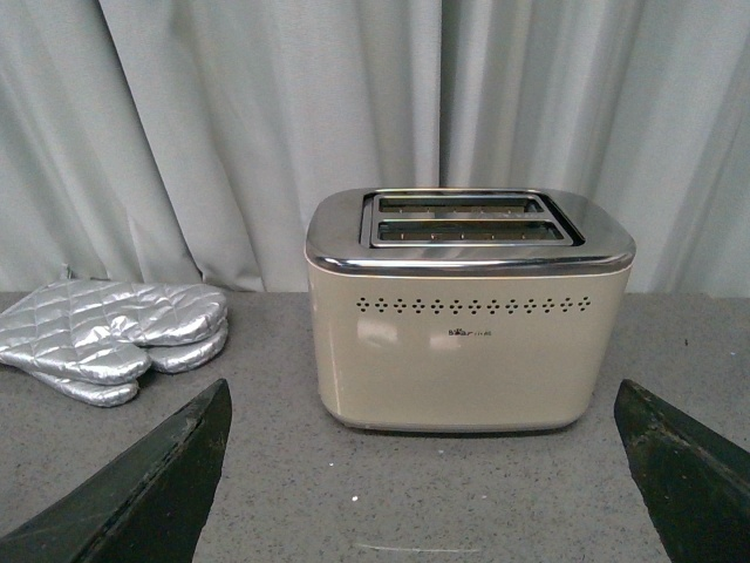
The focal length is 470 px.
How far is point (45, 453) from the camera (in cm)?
41.4
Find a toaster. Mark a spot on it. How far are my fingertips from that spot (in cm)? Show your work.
Where the fingertips would meet: pixel (412, 391), depth ≈ 10.0 cm
Toaster: pixel (464, 304), depth ≈ 33.6 cm
Ahead = object depth − fingertip depth = 33.6 − 10.0 = 23.6 cm
Right of the fingertips ≈ 5.6 cm
Down from the fingertips ≈ -1.0 cm
Total distance = √(ahead² + right² + down²) = √(23.6² + 5.6² + (-1.0)²) = 24.3 cm
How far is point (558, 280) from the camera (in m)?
0.33
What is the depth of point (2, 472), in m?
0.40
